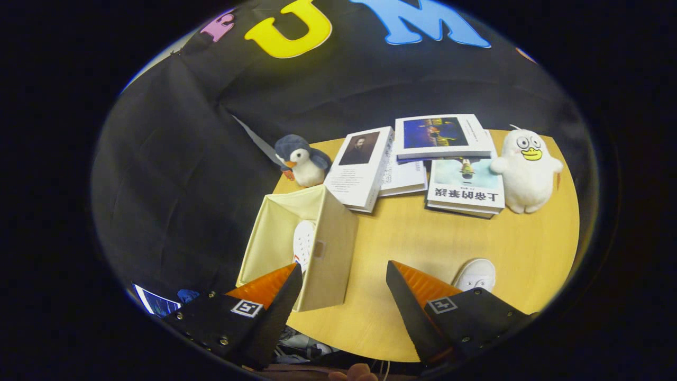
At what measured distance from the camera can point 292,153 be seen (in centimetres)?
44.9

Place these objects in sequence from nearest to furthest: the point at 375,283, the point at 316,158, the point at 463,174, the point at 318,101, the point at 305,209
the point at 463,174 < the point at 375,283 < the point at 305,209 < the point at 316,158 < the point at 318,101

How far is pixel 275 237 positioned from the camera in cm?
42.0

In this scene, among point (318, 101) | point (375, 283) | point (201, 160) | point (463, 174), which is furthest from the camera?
point (201, 160)

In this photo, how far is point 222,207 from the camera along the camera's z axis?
896 millimetres

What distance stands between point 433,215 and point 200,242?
3.860 ft

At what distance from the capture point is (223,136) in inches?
32.42

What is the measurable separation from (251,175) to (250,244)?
83.7 cm

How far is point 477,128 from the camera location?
30.8 cm

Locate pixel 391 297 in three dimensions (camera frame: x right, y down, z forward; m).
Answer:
(0.106, 0.252, 0.314)

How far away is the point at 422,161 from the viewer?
1.244 ft

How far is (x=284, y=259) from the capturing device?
42.9cm

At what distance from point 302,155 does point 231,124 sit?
0.812 m

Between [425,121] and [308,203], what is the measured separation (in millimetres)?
404

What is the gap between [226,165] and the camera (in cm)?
88.2

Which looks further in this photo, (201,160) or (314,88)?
(201,160)

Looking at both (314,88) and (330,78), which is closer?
(330,78)

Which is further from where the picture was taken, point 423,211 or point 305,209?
point 305,209

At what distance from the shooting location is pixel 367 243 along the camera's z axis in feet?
1.359

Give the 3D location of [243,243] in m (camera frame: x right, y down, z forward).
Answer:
(-0.684, 0.358, 1.009)

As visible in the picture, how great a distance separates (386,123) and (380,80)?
20.9 cm

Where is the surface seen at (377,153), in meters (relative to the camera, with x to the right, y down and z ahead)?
(0.089, -0.133, 0.435)

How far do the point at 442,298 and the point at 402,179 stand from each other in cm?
34.6
